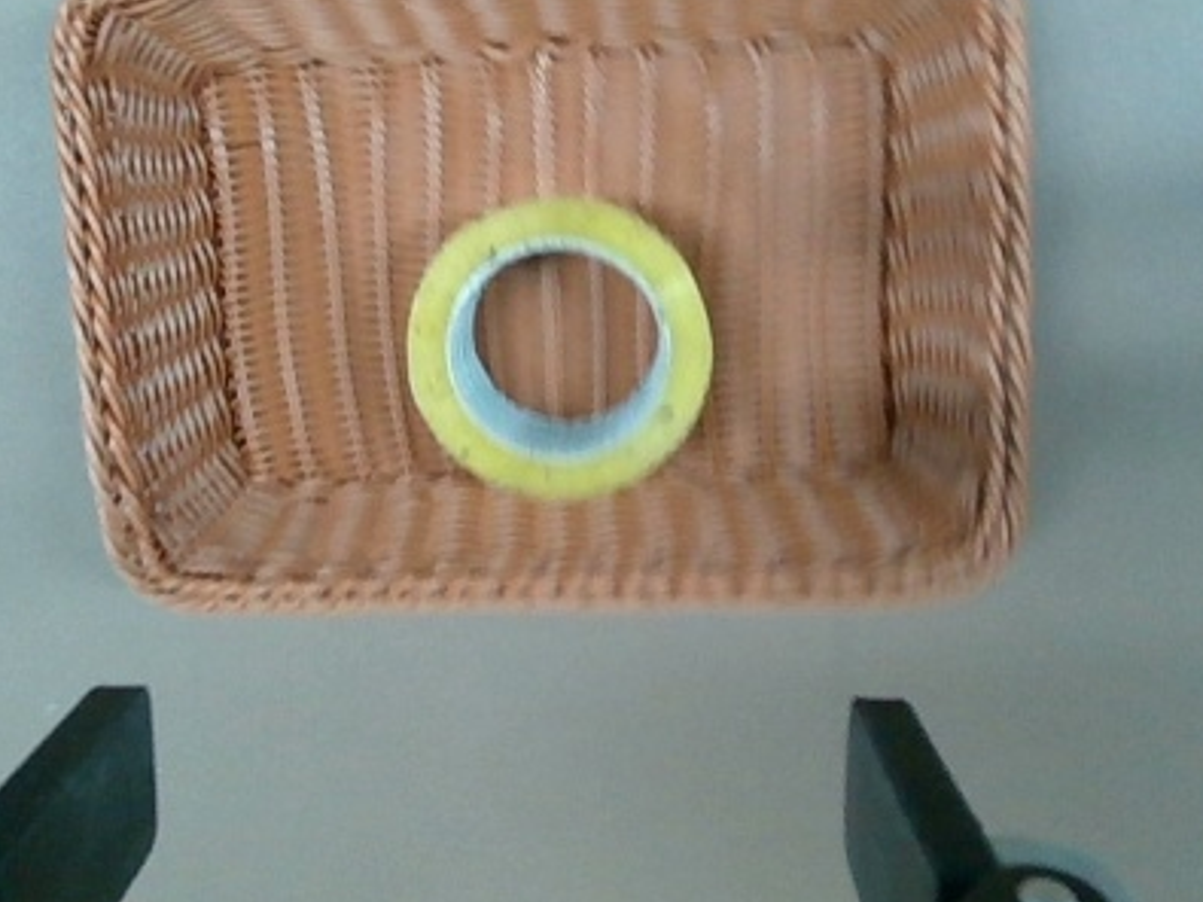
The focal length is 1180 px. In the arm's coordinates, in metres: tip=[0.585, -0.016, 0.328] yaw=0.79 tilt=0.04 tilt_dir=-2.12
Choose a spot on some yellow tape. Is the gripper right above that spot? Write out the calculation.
Yellow tape: at (537, 455)
Where the gripper would land: (586, 390)
Error right in the image ≈ -0.017 m
Error up in the image ≈ -0.017 m
Image right, in the arm's axes = (cos(yaw), sin(yaw)) = (cos(0.79), sin(0.79)) = (0.704, 0.710)
Image up, in the arm's axes = (-sin(yaw), cos(yaw)) = (-0.710, 0.704)
Move = error right × image right + error up × image up = -0.017 × (0.704, 0.710) + (-0.017) × (-0.710, 0.704) = (0.000, -0.024) m
New position = tip + move = (0.585, -0.016) + (0.000, -0.024) = (0.585, -0.040) m
Length of the move = √(0.000² + (-0.024)²) = 0.024 m
Lined up (within 0.02 m)? 0.024 ≥ 0.02, so no
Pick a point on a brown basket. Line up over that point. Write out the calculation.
Brown basket: at (799, 89)
Where the gripper would land: (586, 390)
Error right in the image ≈ 0.087 m
Error up in the image ≈ 0.120 m
Image right, in the arm's axes = (cos(yaw), sin(yaw)) = (cos(0.79), sin(0.79)) = (0.704, 0.710)
Image up, in the arm's axes = (-sin(yaw), cos(yaw)) = (-0.710, 0.704)
Move = error right × image right + error up × image up = 0.087 × (0.704, 0.710) + 0.120 × (-0.710, 0.704) = (-0.024, 0.146) m
New position = tip + move = (0.585, -0.016) + (-0.024, 0.146) = (0.561, 0.130) m
Length of the move = √((-0.024)² + 0.146²) = 0.148 m
Already lined up (within 0.02 m)? 0.148 ≥ 0.02, so no
